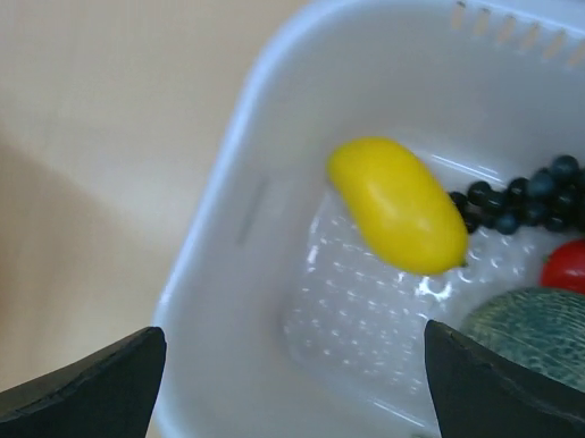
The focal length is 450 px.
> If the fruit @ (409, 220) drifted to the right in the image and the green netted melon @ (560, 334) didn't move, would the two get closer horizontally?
yes
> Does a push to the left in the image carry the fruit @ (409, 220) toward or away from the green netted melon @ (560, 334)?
away from
